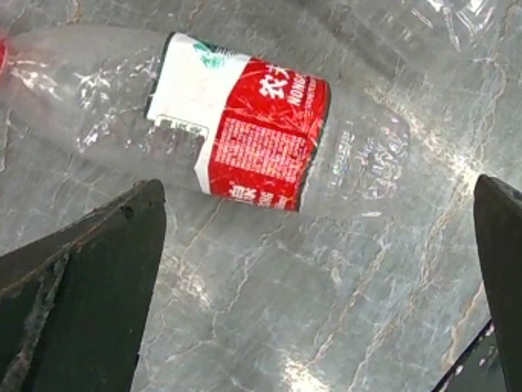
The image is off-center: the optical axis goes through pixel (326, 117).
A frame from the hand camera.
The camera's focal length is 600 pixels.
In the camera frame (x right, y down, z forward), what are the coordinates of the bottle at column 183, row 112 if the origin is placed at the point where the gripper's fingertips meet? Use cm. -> (-6.5, -2.2, 13.1)
